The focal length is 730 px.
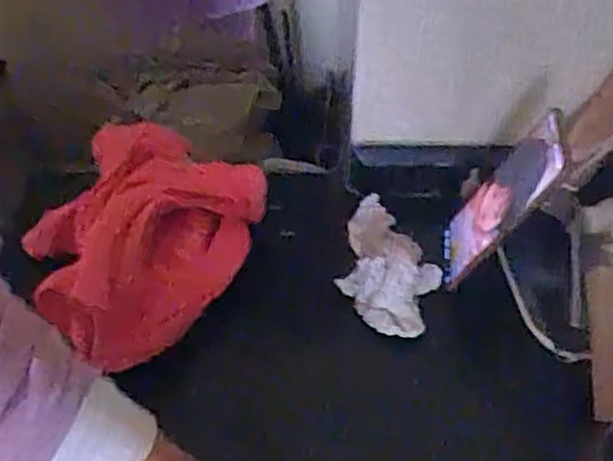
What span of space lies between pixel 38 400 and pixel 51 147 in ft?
2.41

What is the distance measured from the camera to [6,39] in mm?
889

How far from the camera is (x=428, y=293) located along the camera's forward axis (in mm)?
582

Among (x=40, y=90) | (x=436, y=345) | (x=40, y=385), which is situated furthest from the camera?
(x=40, y=90)

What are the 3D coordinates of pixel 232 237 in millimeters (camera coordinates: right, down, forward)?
(-57, 6, 590)

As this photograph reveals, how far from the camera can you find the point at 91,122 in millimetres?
919

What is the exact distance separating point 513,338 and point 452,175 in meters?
0.16

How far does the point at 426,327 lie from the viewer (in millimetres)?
567

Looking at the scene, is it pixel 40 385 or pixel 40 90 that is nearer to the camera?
pixel 40 385

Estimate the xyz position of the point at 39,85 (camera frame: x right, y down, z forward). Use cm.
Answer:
(-30.9, -16.8, 91.1)

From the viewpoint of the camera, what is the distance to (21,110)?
0.93 metres

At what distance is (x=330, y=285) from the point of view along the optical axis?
58.9cm

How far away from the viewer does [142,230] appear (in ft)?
1.88

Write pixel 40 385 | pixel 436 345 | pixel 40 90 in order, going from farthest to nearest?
1. pixel 40 90
2. pixel 436 345
3. pixel 40 385

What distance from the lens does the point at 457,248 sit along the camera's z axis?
1.913 ft

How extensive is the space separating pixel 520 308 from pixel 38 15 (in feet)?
2.07

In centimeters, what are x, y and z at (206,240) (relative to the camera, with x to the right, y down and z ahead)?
(-7.7, 0.9, 58.6)

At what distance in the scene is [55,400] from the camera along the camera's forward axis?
26.6 cm

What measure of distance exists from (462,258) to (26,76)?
59.0 cm

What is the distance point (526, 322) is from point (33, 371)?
0.39 metres

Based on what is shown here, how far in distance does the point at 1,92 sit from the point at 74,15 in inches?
5.67

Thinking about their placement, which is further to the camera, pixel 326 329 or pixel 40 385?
pixel 326 329
